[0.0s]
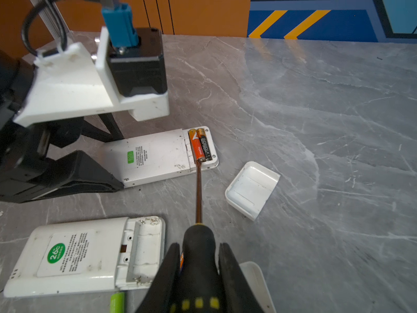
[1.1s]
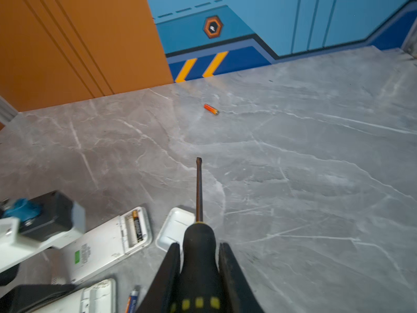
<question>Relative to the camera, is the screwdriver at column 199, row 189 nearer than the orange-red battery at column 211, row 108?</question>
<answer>Yes.</answer>
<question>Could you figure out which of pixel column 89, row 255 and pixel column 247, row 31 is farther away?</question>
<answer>Pixel column 247, row 31.</answer>
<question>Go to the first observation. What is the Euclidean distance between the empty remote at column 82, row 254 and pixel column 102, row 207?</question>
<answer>Approximately 5.0 centimetres.</answer>
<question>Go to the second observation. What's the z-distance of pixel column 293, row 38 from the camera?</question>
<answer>Approximately 43.0 centimetres.</answer>
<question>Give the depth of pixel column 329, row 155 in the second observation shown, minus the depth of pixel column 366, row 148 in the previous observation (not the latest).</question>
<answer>6.0 centimetres.</answer>
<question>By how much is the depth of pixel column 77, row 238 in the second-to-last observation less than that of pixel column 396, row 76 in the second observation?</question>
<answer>20.2 centimetres.</answer>
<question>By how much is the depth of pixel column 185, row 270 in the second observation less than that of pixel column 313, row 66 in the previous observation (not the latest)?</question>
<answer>26.7 centimetres.</answer>
